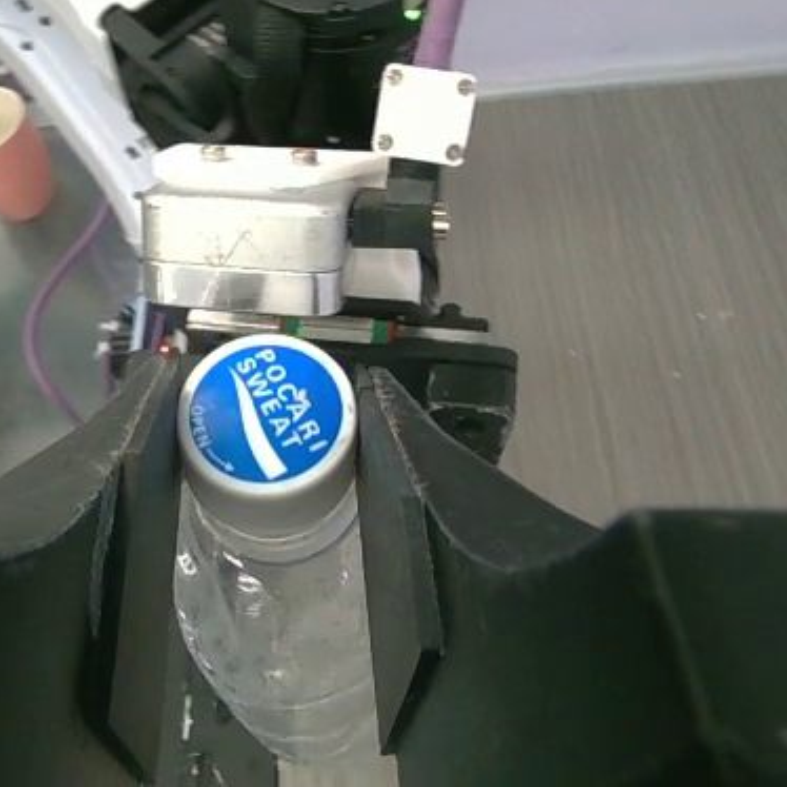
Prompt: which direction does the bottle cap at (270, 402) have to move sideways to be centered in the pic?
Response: right

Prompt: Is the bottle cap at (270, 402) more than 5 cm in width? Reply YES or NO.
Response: NO

